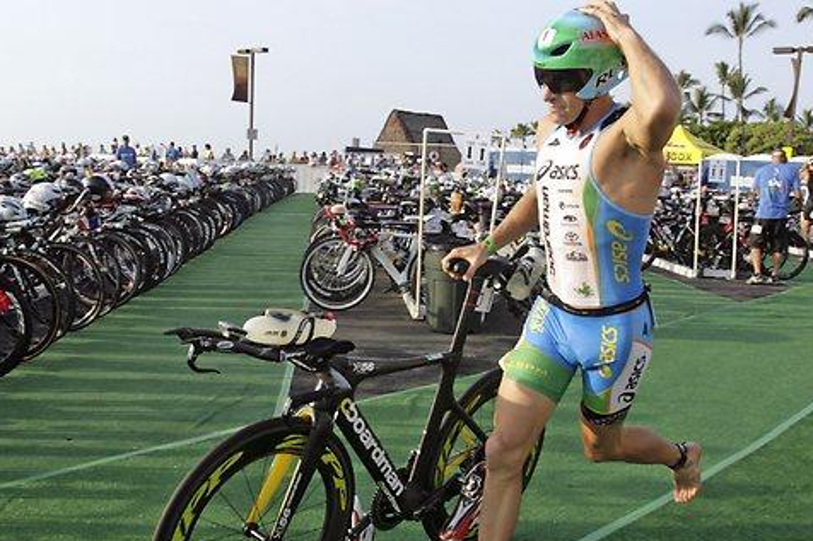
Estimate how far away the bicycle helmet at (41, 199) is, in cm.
800.0
